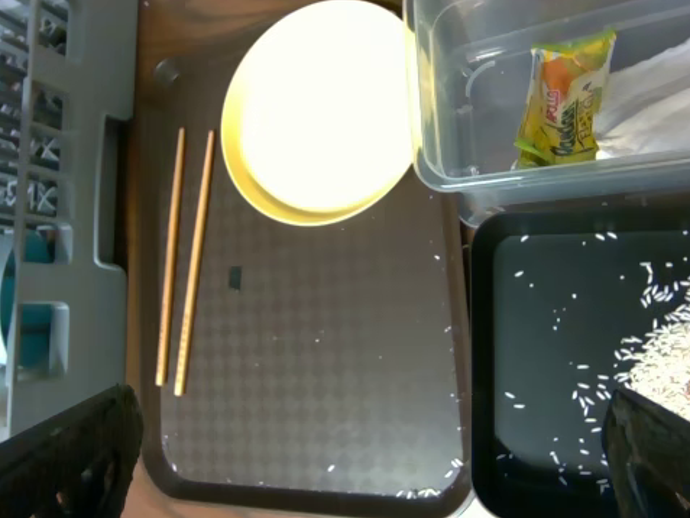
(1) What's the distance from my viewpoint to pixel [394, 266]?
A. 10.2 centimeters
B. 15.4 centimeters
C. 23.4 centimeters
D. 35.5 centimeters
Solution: D. 35.5 centimeters
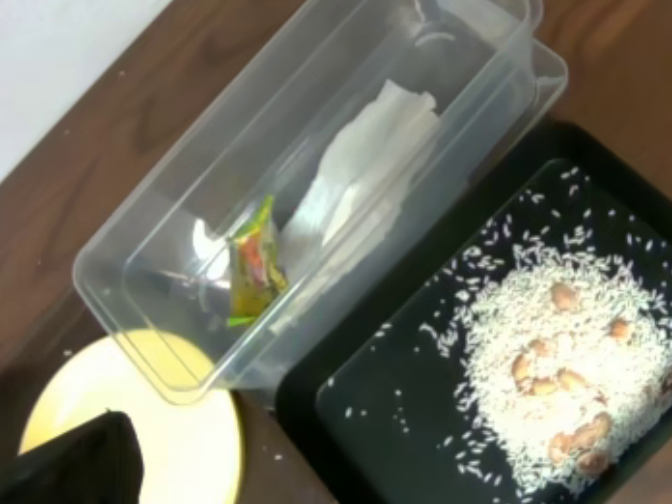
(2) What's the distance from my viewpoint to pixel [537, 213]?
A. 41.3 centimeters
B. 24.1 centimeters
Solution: A. 41.3 centimeters
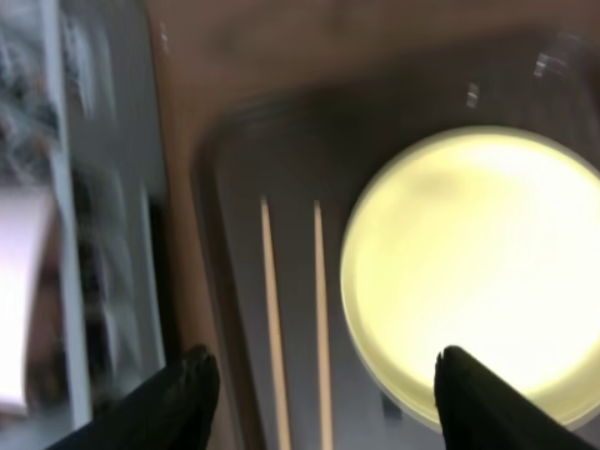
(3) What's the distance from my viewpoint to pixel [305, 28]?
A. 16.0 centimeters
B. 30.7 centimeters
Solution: B. 30.7 centimeters
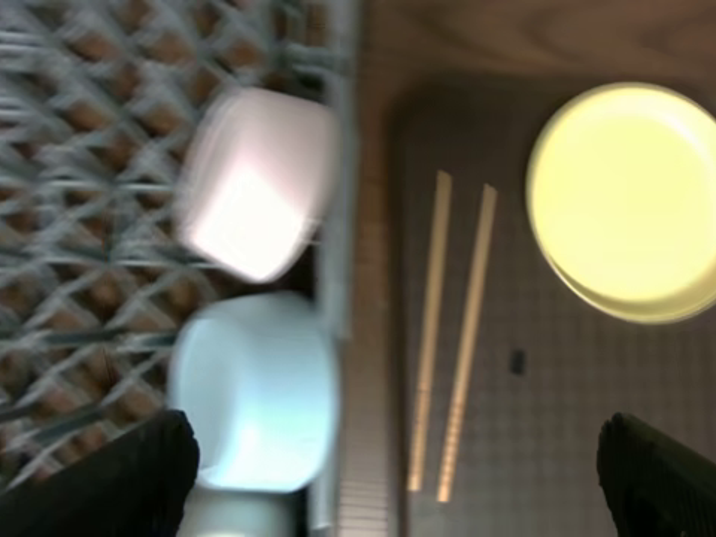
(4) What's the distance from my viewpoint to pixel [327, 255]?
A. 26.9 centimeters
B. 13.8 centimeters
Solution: A. 26.9 centimeters
